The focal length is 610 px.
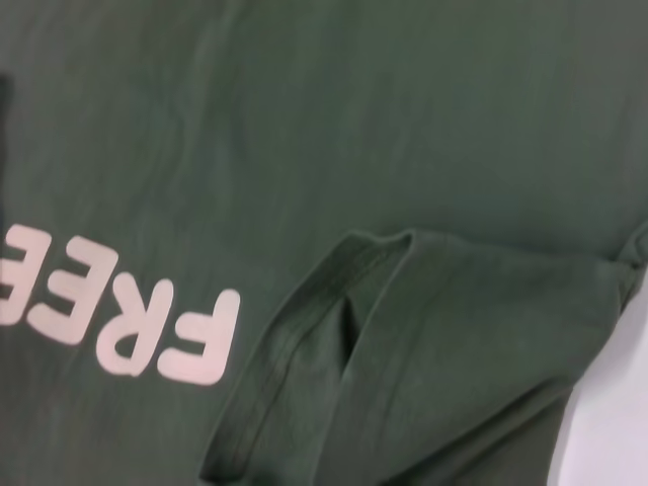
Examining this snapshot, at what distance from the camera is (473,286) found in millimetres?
258

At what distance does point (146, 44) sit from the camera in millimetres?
362

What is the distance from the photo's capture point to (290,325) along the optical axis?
0.942 feet

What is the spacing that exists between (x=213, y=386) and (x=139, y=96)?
17.2 cm

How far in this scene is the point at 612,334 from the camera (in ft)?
0.819

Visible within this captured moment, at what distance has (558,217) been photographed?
0.272m

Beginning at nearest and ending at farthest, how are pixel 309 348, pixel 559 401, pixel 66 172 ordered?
1. pixel 559 401
2. pixel 309 348
3. pixel 66 172

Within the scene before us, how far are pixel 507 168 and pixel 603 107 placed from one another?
5.1 centimetres

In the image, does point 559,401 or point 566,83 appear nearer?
point 559,401

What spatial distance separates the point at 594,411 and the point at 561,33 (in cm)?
17.8

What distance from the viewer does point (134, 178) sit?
0.334 meters

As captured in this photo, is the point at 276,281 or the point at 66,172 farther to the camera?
the point at 66,172

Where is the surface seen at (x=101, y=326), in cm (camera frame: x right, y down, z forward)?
(-11.5, 4.1, 31.1)

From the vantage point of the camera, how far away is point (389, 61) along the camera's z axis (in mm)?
319

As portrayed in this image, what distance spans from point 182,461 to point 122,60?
9.02 inches

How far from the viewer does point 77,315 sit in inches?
12.45

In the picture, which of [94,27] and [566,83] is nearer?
[566,83]

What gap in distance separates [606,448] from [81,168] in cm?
29.4

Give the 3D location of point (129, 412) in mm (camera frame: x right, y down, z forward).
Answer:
(-95, 80, 294)

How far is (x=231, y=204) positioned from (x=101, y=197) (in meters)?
0.076

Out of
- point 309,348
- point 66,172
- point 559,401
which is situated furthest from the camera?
point 66,172

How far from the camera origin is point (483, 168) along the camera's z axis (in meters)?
0.289

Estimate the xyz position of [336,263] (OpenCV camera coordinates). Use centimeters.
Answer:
(0.3, 0.9, 28.8)
